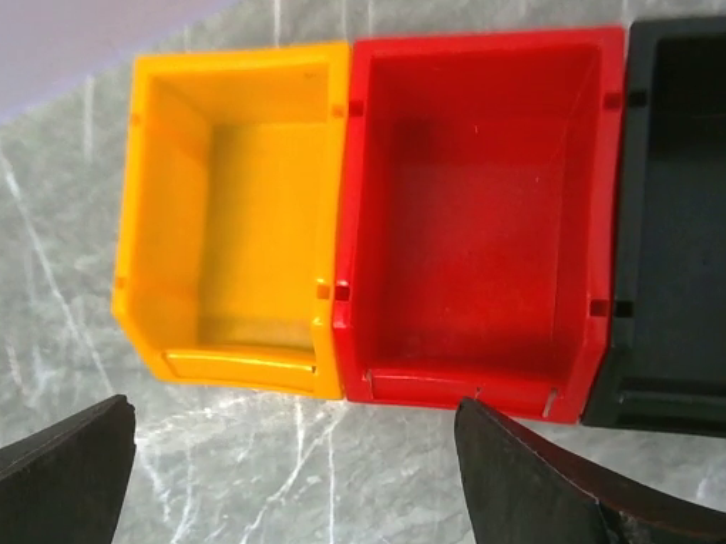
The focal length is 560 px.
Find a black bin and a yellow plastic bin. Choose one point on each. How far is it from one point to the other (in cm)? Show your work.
Black bin: at (681, 362), depth ≈ 29.6 cm
Yellow plastic bin: at (225, 255), depth ≈ 36.7 cm
Offset across the image ≈ 26.3 cm
Depth offset = 36.7 - 29.6 = 7.1 cm
Straight-line distance = √(offset across the image² + depth offset²) = √(26.3² + 7.1²) = 27.2 cm
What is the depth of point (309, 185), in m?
0.35
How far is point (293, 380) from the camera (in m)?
0.31
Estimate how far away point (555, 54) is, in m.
0.25
